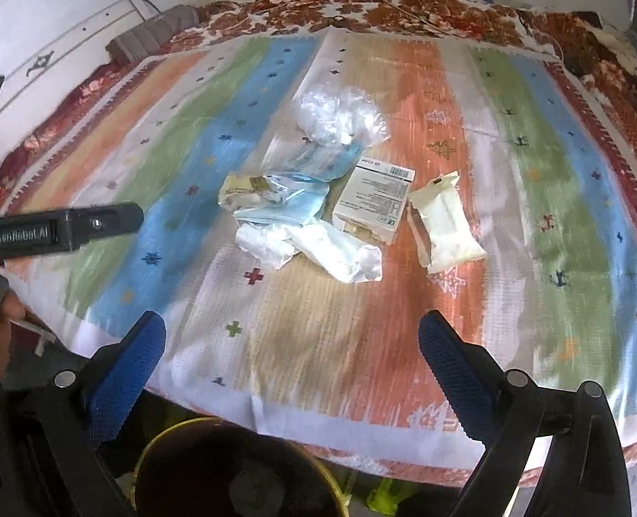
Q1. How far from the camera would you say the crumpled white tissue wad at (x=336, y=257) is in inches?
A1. 12

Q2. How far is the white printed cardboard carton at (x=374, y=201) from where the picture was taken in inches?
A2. 13

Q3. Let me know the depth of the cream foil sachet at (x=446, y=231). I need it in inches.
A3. 11

